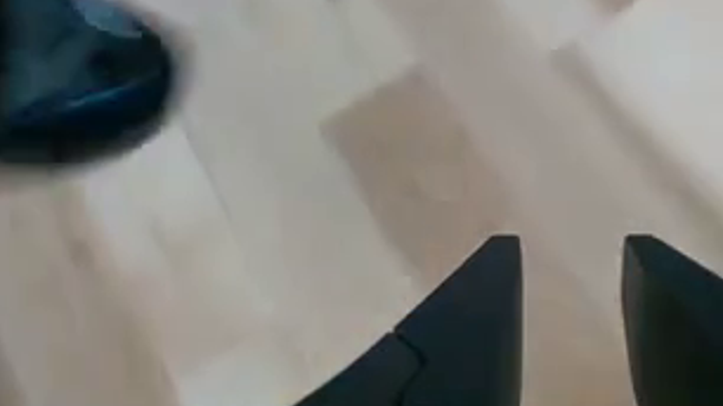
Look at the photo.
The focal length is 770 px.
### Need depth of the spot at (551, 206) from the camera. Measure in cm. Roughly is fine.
27 cm.

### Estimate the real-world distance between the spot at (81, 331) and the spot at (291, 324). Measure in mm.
73 mm.

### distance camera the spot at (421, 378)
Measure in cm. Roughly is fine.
7 cm.

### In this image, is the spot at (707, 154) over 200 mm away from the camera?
Yes.

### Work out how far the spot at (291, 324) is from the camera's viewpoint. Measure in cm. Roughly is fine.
27 cm.

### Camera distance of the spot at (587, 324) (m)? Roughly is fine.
0.25 m.

